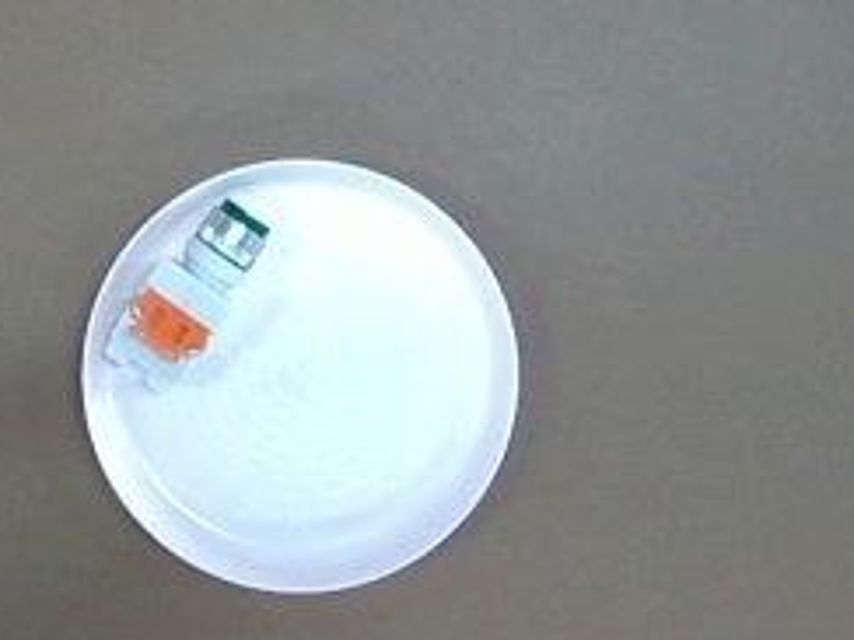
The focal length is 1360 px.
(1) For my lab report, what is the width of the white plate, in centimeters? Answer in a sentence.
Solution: Measured across, the white plate comes to 18.5 cm.
